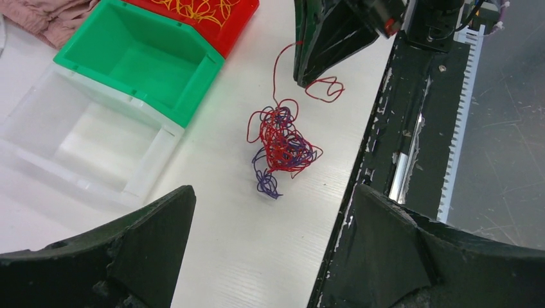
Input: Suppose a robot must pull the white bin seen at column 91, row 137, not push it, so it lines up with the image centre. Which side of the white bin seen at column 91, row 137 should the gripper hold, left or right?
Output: right
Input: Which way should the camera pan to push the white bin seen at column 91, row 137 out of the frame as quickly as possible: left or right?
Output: right
